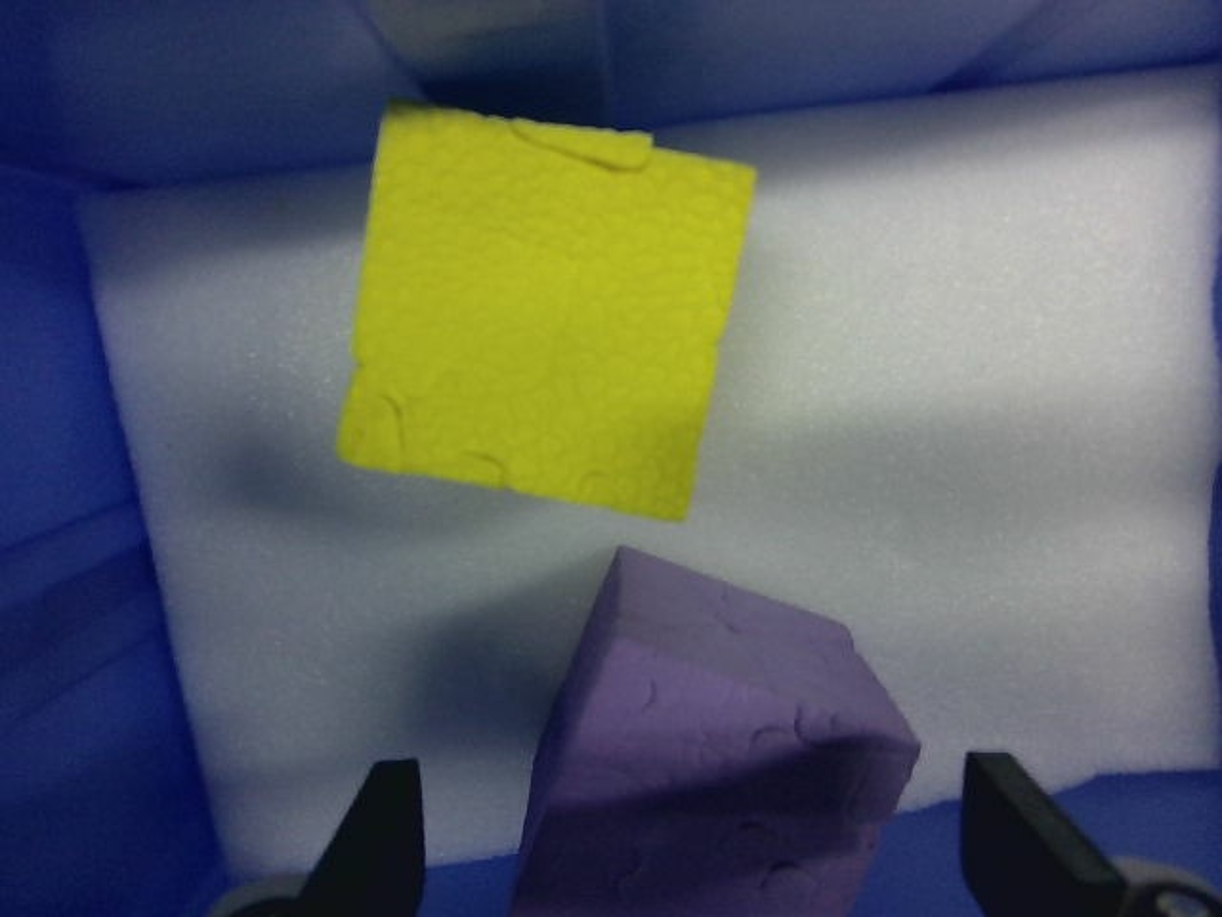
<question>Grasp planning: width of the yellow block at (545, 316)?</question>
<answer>Approximately 2.3 in.</answer>
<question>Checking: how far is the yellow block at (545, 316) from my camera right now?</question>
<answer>Approximately 5.6 in.</answer>
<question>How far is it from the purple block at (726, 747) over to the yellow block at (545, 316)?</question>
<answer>Approximately 3.2 in.</answer>
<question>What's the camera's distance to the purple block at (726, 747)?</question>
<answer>Approximately 6.2 in.</answer>
